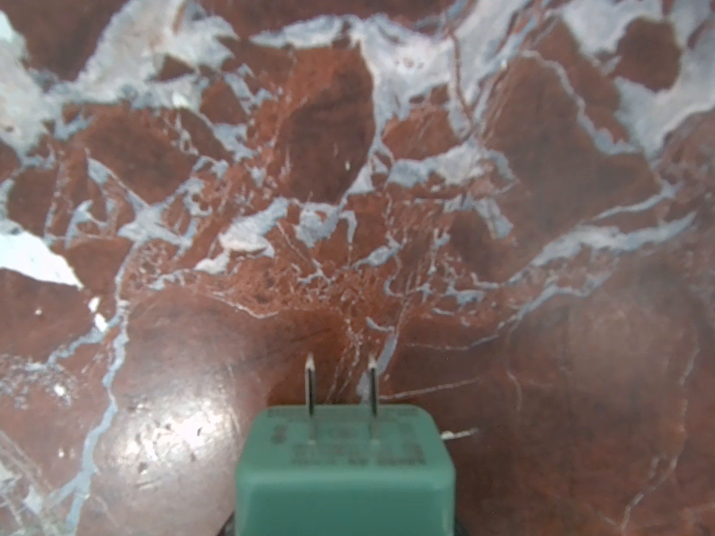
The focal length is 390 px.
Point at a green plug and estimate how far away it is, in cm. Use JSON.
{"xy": [346, 474], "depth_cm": 6.9}
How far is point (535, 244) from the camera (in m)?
0.09
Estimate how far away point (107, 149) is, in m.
0.08
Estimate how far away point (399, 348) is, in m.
0.09
